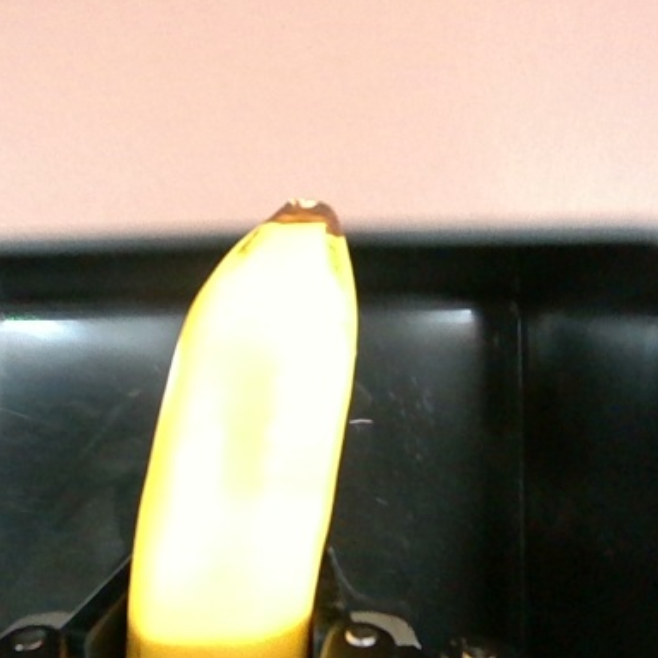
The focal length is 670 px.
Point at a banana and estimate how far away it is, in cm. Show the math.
Position in the image: (249, 504)
Edges: (147, 470), (333, 498)
Size in pixels = √((333 - 147)² + (498 - 470)²) = 188 px
Actual size ≈ 3.5 cm
Depth = focal length · actual size / size in pixels = 670 · 3.5 / 188 = 12.5 cm
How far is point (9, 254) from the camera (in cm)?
20.3
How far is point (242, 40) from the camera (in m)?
0.249
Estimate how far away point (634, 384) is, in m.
0.188
